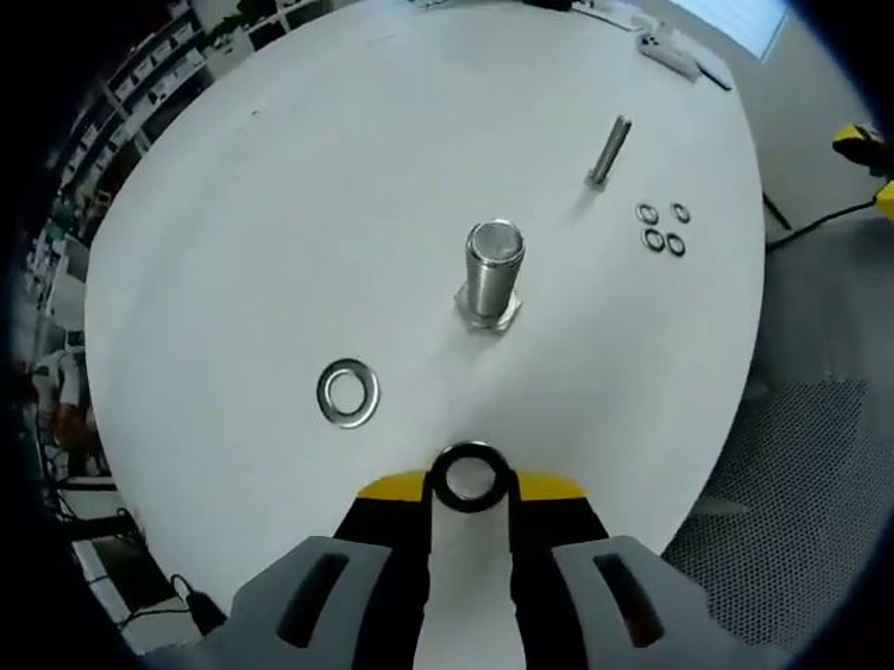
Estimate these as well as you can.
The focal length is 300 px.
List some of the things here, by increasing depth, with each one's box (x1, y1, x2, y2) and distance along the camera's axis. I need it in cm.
large silver bolt: [465, 219, 525, 320]; 9.5 cm
silver metal washer: [439, 441, 496, 500]; 14.3 cm
small metal washer: [636, 204, 659, 225]; 17.6 cm

